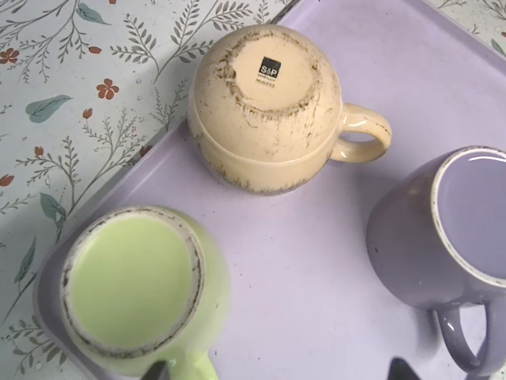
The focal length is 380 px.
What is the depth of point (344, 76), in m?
0.33
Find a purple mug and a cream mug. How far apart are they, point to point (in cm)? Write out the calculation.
Purple mug: pixel (492, 224), depth ≈ 20.6 cm
Cream mug: pixel (263, 106), depth ≈ 20.8 cm
Difference in the image plane ≈ 13.7 cm
Depth difference = 20.8 − 20.6 = 0.2 cm
Straight-line distance = √(difference in the image plane² + depth difference²) = √(13.7² + 0.2²) = 13.7 cm
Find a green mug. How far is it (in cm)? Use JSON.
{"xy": [140, 283], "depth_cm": 15.9}
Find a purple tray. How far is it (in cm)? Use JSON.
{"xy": [410, 60], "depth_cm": 34.1}
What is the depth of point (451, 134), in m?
0.32
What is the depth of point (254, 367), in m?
0.24
